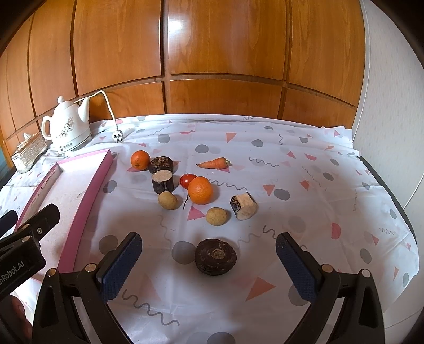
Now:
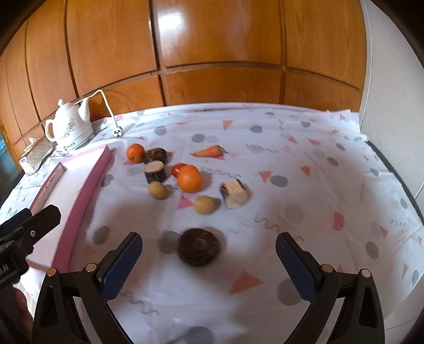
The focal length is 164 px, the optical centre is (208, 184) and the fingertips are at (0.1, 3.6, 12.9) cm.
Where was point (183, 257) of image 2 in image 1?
[202, 267]
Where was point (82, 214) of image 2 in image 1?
[85, 221]
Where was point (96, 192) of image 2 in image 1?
[99, 198]
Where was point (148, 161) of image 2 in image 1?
[154, 169]
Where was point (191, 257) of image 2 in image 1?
[211, 267]
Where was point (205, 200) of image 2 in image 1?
[218, 211]
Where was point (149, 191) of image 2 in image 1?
[158, 200]
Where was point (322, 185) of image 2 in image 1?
[320, 198]
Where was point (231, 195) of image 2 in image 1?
[243, 207]
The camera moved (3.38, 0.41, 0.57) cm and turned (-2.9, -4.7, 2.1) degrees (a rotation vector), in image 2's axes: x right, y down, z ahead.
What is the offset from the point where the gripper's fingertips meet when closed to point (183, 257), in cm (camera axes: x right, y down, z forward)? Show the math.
In image 1: (202, 267)
Lens distortion: small
Without the rotation = (202, 267) rotated by (2.9, 4.7, -2.1) degrees = (218, 257)
Disparity in x = 218 - 183 = 35 px
Pixels from centre = 218 - 208 = 10 px
Depth = (focal length * move right - pixels from centre * move ahead) / disparity = (164 * 3.38 - 10 * 0.57) / 35 = (554.32 - 5.7) / 35 = 548.62 / 35 = 15.7 cm
Right of the camera ~ -2.6 cm
Down from the camera ~ 7.6 cm
Offset = (right, down, depth) - fingertips = (-2.6, 7.6, 15.7) - (0.1, 3.6, 12.9) = (-2.7, 4.0, 2.8) cm
Between the fingers? no
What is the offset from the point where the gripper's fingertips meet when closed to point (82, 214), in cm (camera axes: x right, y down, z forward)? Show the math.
In image 1: (85, 221)
Lens distortion: too large to triangulate
Depth ~ 20.1 cm
Right of the camera ~ -20.1 cm
Down from the camera ~ 4.7 cm
Offset = (right, down, depth) - fingertips = (-20.1, 4.7, 20.1) - (0.1, 3.6, 12.9) = (-20.2, 1.1, 7.2) cm
Between the fingers? no
